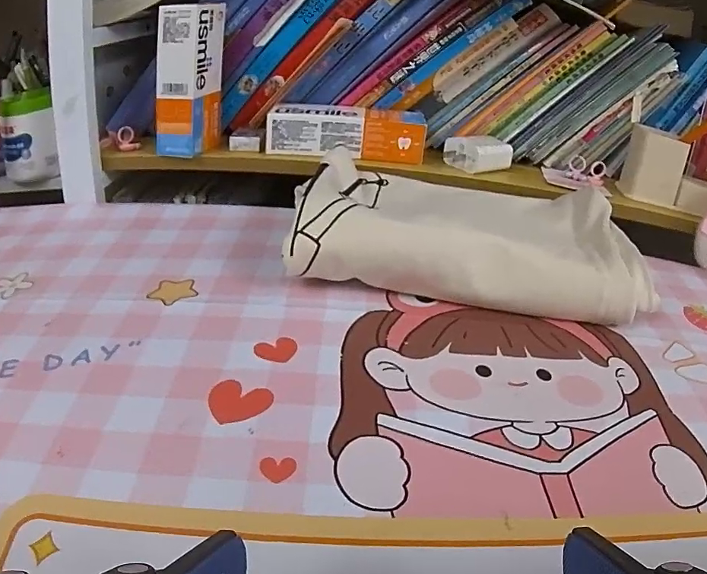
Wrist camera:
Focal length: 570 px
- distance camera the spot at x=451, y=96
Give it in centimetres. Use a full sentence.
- Along the camera's viewing axis, the spot at x=451, y=96 is 54.9 cm out.
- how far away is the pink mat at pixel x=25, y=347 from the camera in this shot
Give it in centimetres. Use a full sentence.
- The photo places the pink mat at pixel x=25, y=347 at a depth of 31.2 cm.
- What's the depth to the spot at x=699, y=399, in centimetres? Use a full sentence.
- The camera is separated from the spot at x=699, y=399 by 30.4 cm.
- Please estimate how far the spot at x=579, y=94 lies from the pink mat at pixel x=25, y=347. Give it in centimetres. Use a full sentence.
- The Euclidean distance from the spot at x=579, y=94 to the pink mat at pixel x=25, y=347 measures 52.7 cm.
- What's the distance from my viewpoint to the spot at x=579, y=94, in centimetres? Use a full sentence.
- The camera's distance to the spot at x=579, y=94 comes out to 52.0 cm.
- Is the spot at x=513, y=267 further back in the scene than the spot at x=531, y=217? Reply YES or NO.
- NO
